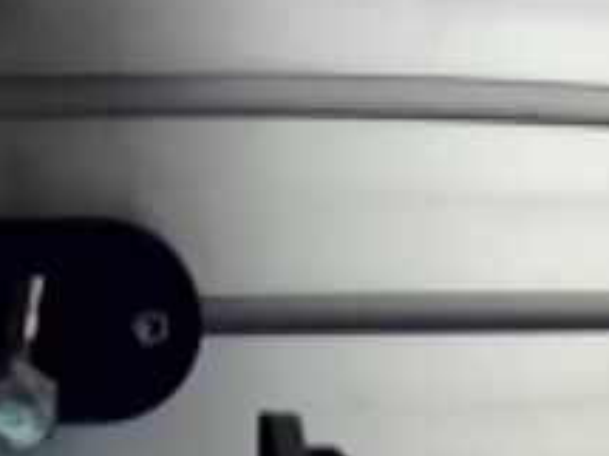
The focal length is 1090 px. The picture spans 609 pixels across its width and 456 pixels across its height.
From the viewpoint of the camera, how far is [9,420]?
190 millimetres

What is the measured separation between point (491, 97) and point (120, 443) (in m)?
0.12

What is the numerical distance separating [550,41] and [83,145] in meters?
0.11

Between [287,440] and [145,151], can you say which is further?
[145,151]

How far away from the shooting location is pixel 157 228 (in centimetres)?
24.1

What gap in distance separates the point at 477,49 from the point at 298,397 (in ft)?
0.30

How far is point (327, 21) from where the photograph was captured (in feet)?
0.78

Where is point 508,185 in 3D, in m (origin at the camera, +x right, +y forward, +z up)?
(0.048, 0.251, 0.010)

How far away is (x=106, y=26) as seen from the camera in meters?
0.23

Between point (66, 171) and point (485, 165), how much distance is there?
95mm

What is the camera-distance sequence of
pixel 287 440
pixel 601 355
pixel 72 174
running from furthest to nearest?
pixel 601 355 → pixel 72 174 → pixel 287 440

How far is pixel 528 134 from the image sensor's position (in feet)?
0.82

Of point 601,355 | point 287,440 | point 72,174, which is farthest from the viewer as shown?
point 601,355

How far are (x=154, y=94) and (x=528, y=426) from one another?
121 millimetres

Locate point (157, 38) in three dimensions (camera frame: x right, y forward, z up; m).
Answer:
(-0.031, 0.233, 0.041)

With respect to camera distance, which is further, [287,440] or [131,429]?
[131,429]

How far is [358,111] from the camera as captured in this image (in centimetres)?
24.8

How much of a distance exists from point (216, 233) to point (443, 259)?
53 mm

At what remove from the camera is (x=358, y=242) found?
24.8 cm

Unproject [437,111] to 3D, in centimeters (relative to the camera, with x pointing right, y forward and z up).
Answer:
(3.1, 25.1, 2.7)

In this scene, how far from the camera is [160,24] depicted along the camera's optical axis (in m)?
0.23

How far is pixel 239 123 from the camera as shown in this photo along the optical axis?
239mm
